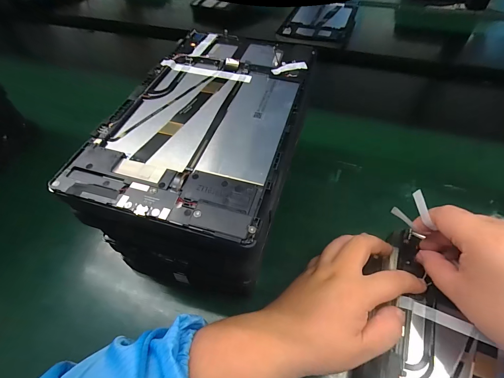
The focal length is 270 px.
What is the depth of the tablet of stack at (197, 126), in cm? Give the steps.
Edges: (55, 175), (268, 229)
Actual size ≈ 19.2 cm
Size in the image = sqrt((268 - 55)^2 + (229 - 175)^2) = 220 px
Depth = focal length * actual size / size in the image = 270 * 19.2 / 220 = 23.6 cm
